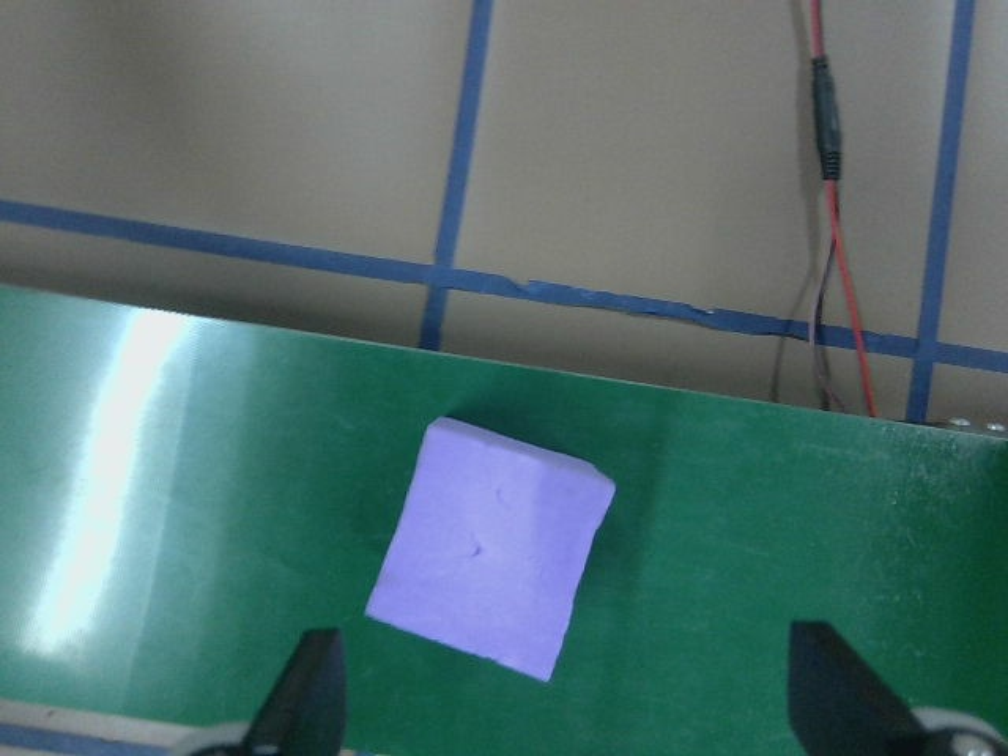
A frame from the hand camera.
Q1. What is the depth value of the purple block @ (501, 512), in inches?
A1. 9.6 inches

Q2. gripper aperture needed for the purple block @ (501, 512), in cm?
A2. 6.3 centimetres

